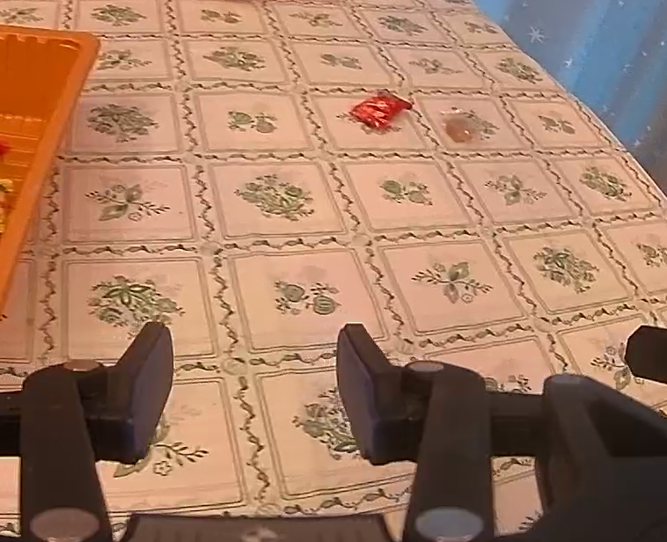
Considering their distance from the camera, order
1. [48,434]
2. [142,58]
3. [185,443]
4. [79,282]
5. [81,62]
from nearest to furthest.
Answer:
[48,434], [185,443], [79,282], [81,62], [142,58]

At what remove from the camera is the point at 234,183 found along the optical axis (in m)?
0.45

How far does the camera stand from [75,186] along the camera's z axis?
41.0cm

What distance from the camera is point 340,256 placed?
422mm

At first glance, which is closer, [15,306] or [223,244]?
[15,306]

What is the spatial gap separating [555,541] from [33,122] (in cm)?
47.1

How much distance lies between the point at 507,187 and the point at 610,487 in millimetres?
467

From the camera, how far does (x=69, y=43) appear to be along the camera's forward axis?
417 millimetres

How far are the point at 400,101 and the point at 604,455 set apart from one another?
19.37 inches

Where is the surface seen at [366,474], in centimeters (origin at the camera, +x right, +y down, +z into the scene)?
(1.8, 10.4, 32.3)

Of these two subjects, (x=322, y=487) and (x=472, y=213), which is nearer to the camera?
(x=322, y=487)

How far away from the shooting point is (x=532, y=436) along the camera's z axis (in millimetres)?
96

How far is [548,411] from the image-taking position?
9.3cm

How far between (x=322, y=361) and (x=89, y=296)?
0.447ft

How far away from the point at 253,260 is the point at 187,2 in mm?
348

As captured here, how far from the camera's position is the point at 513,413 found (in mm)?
96

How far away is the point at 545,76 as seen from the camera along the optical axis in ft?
2.15

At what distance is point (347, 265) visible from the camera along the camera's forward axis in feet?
1.37

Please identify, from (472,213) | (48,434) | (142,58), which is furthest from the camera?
(142,58)

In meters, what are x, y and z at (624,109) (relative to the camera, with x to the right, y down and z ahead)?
(0.603, -0.308, 1.222)

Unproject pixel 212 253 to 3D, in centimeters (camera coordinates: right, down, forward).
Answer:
(-7.4, -1.0, 40.0)

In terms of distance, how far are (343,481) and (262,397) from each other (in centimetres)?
6.2

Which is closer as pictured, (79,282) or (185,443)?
(185,443)
